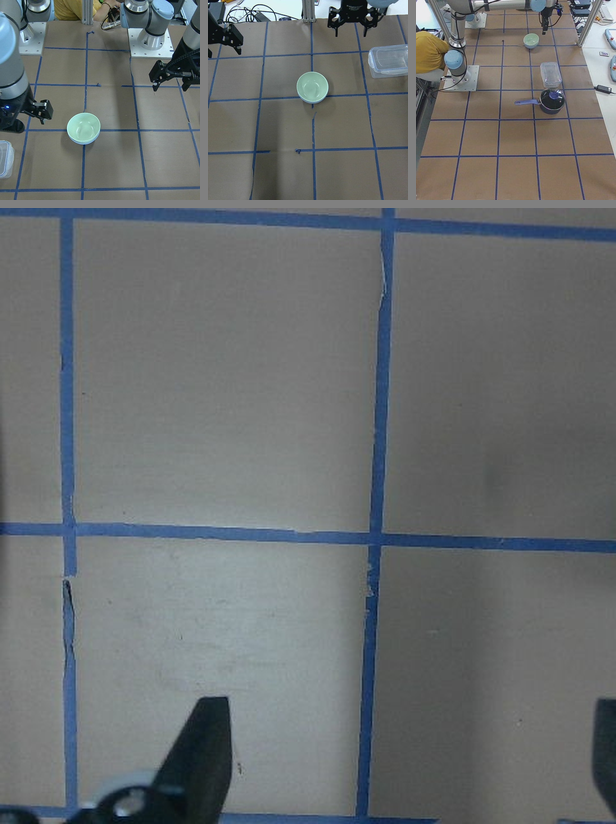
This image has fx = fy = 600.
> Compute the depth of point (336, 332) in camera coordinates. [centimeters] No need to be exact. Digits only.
46
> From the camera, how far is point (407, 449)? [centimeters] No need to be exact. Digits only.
46
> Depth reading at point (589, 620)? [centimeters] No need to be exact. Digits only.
47
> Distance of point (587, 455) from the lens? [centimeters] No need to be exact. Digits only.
46
